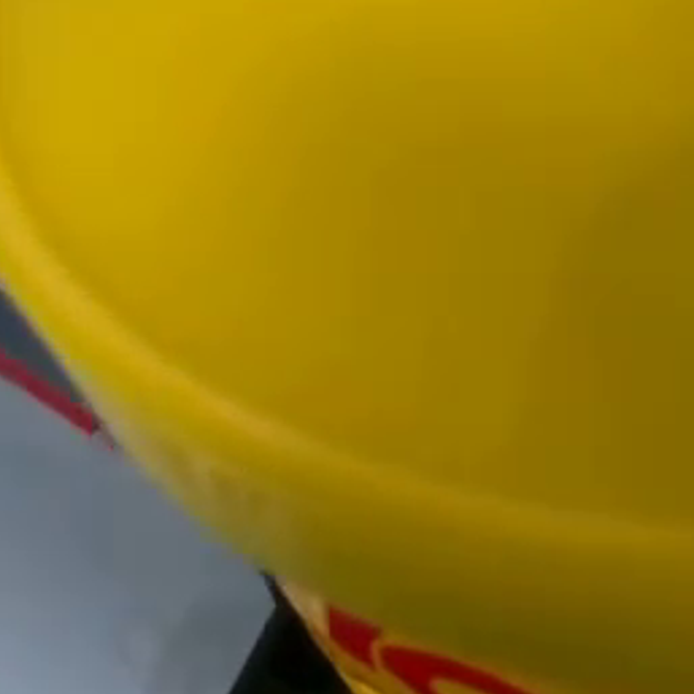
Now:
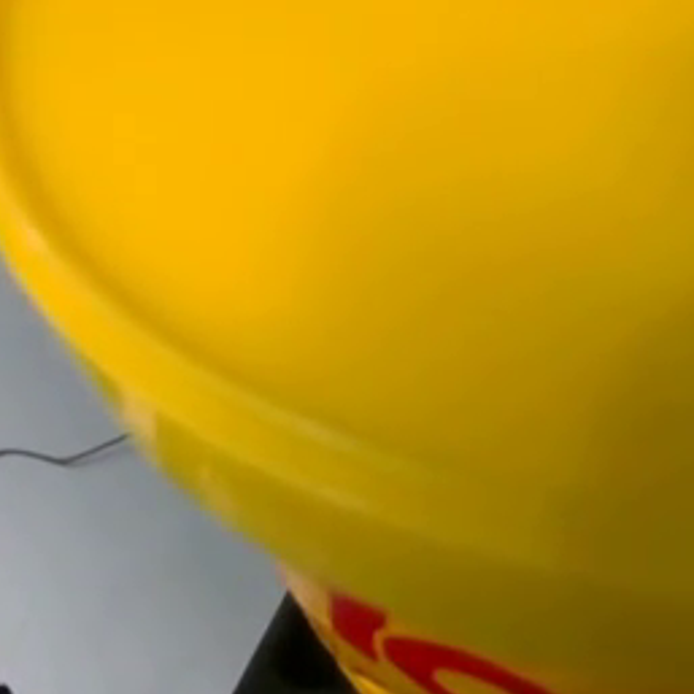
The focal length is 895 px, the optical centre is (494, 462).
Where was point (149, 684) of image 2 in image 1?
out of view
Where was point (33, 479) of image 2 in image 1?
out of view
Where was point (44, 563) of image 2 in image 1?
out of view
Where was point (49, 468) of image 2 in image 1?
out of view
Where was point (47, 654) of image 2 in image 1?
out of view
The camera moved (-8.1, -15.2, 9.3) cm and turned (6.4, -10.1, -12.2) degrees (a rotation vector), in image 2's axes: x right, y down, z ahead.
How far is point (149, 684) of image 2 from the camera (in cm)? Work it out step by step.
Match in image 1: out of view, so can't triangulate
Depth ≈ 126.2 cm
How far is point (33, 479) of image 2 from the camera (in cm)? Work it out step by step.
Match in image 1: out of view, so can't triangulate
Depth ≈ 147.9 cm
